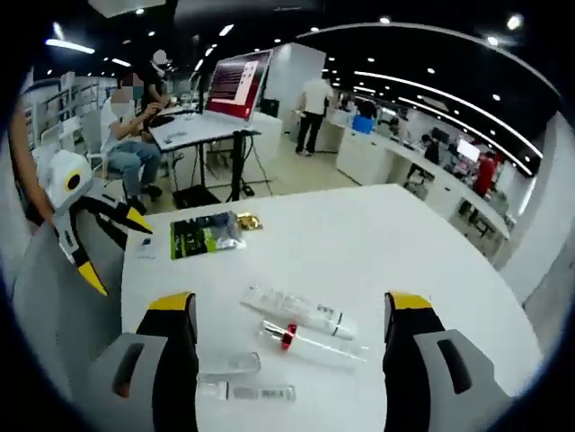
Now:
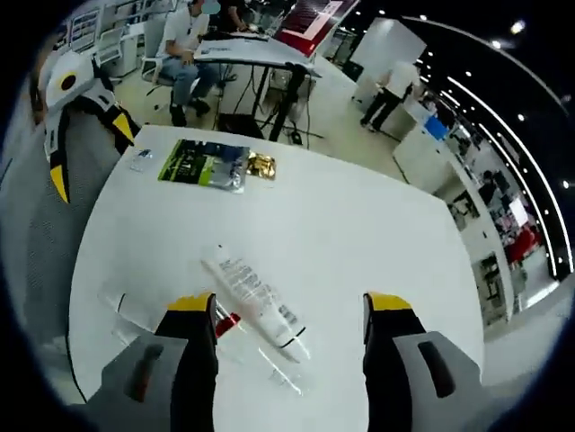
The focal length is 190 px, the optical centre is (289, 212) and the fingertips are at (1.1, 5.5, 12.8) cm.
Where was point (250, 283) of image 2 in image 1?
[289, 300]
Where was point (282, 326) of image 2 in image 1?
[325, 321]
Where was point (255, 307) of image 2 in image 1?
[304, 313]
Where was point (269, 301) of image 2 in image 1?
[308, 306]
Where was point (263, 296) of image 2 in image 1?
[303, 304]
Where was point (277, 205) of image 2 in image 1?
[275, 245]
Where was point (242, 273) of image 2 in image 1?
[278, 297]
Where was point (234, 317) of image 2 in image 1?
[291, 327]
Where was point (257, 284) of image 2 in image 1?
[294, 299]
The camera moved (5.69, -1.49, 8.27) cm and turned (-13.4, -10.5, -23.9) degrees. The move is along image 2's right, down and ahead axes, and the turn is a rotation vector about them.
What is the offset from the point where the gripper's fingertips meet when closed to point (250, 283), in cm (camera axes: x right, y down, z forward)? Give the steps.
Same point in image 1: (289, 300)
Lens distortion: small
Without the rotation = (289, 300) rotated by (13.4, 10.5, 23.9) degrees = (297, 252)
Disparity in x = 297 − 250 = 47 px
Pixels from centre = 297 − 289 = 8 px
Depth = (focal length × move right − pixels from centre × move ahead) / disparity = (190 × 5.69 − 8 × 8.27) / 47 = (1081.1 − 66.16) / 47 = 1014.94 / 47 = 21.6 cm
Right of the camera ≈ -4.7 cm
Down from the camera ≈ 8.5 cm
Offset = (right, down, depth) − fingertips = (-4.7, 8.5, 21.6) − (1.1, 5.5, 12.8) = (-5.8, 3.0, 8.8) cm
Between the fingers? no
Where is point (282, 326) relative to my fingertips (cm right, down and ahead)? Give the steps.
Same point in image 1: (325, 321)
Lens distortion: significant, but it mostly cancels in the depth
Without the rotation = (325, 321) rotated by (13.4, 10.5, 23.9) degrees = (320, 283)
Disparity in y = 283 − 326 = -43 px
Pixels from centre = 283 − 212 = 71 px
Depth = (focal length × move down − pixels from centre × move ahead) / disparity = (190 × (-1.49) − 71 × 8.27) / (-43) = (-283.1 − 587.17) / (-43) = -870.27 / (-43) = 20.2 cm
Right of the camera ≈ -0.8 cm
Down from the camera ≈ 13.8 cm
Offset = (right, down, depth) − fingertips = (-0.8, 13.8, 20.2) − (1.1, 5.5, 12.8) = (-1.9, 8.3, 7.4) cm
Between the fingers? no
